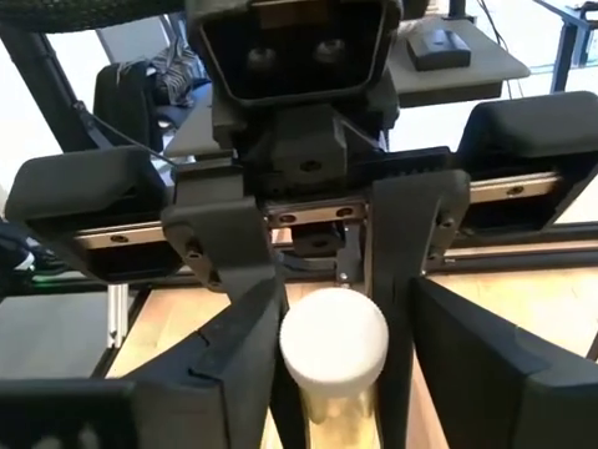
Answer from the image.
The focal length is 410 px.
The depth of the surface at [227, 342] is 7.0 centimeters.
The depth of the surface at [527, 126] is 12.6 centimeters.
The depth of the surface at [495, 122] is 12.9 centimeters.
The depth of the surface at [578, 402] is 4.8 centimeters.
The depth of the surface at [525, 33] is 295.6 centimeters.
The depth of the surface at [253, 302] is 8.8 centimeters.
